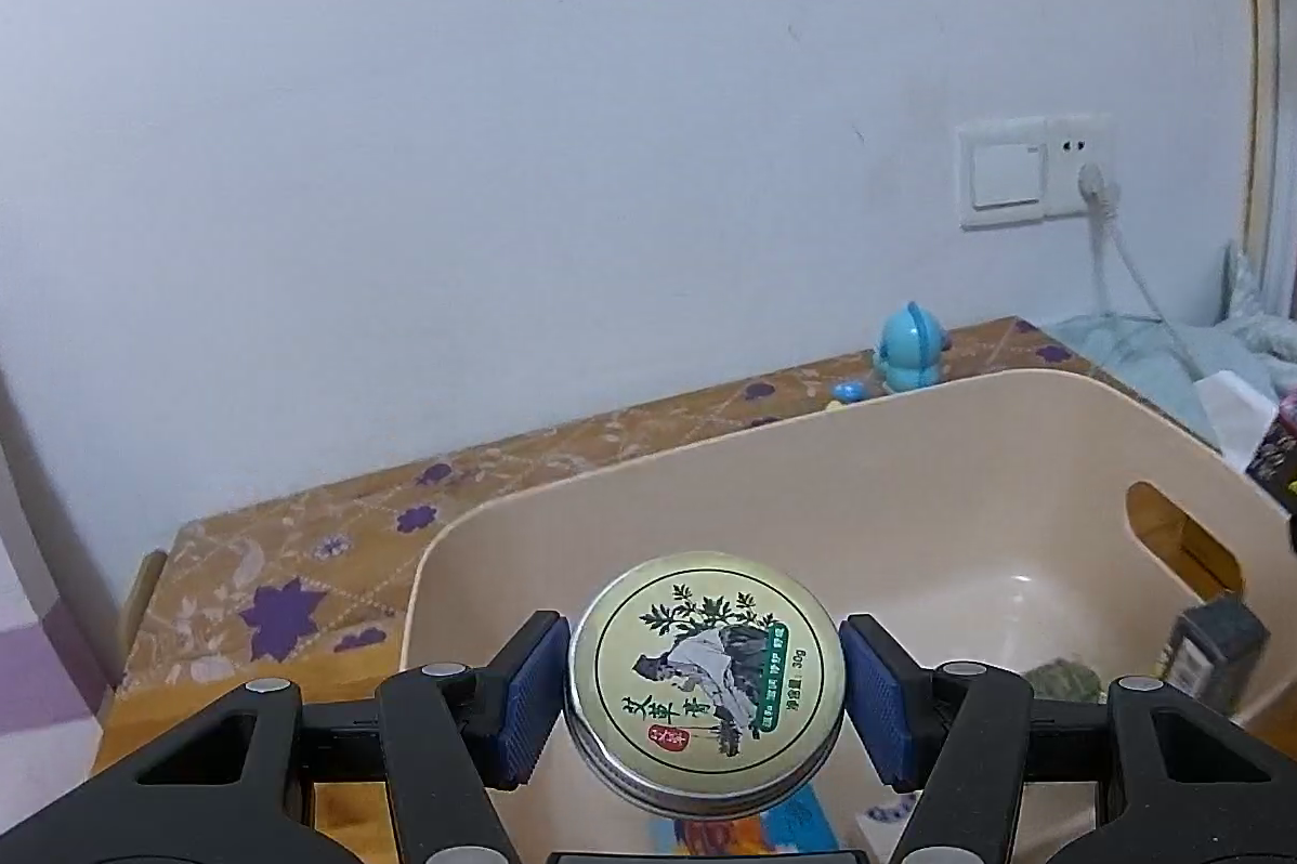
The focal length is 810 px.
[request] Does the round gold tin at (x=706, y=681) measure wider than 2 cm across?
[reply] Yes.
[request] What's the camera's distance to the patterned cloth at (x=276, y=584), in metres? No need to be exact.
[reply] 0.47 m or so.
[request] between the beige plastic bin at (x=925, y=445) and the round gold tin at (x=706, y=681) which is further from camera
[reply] The beige plastic bin is further away.
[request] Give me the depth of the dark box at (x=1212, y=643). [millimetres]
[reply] It's roughly 202 mm from the lens.
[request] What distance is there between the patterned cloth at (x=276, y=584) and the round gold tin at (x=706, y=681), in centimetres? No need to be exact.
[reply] The distance is about 45 cm.
